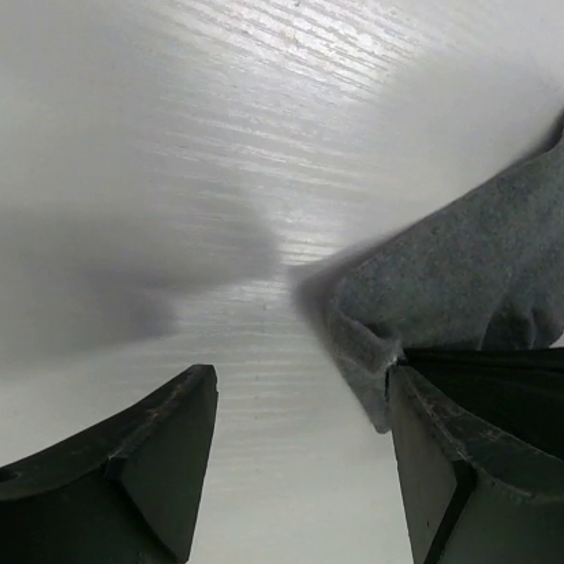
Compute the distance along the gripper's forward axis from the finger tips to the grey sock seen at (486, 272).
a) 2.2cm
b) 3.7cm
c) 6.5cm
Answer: c
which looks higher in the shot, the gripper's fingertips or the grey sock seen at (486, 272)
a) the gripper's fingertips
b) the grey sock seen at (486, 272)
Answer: b
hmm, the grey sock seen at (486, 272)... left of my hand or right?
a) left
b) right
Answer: b
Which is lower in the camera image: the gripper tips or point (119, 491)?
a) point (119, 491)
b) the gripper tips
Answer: a
